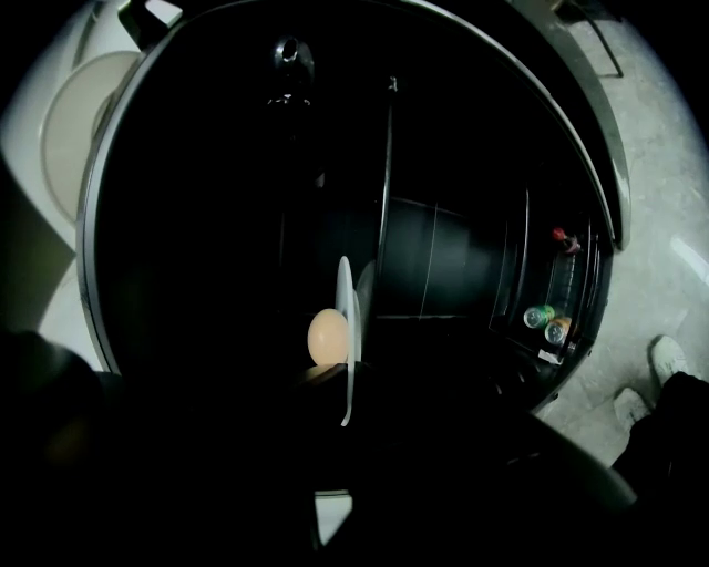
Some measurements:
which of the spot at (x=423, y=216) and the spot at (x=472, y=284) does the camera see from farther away The farther one is the spot at (x=472, y=284).
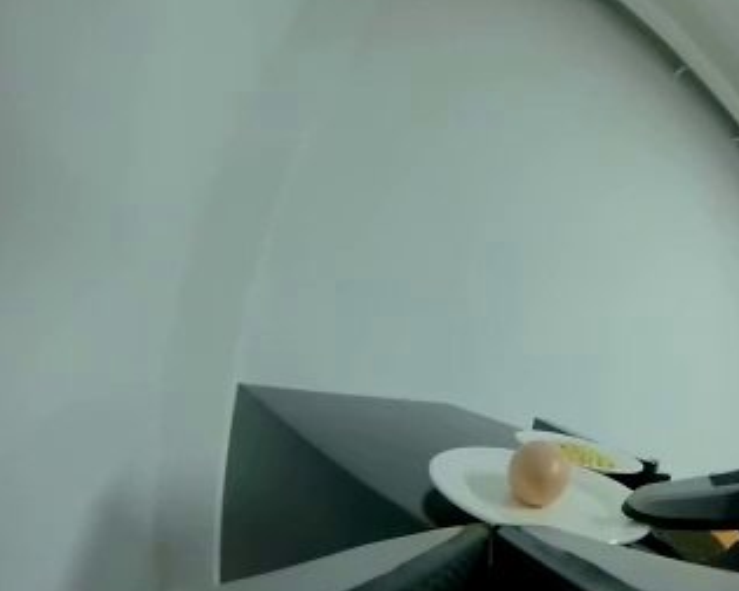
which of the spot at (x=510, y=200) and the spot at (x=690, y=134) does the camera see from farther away The farther one is the spot at (x=690, y=134).
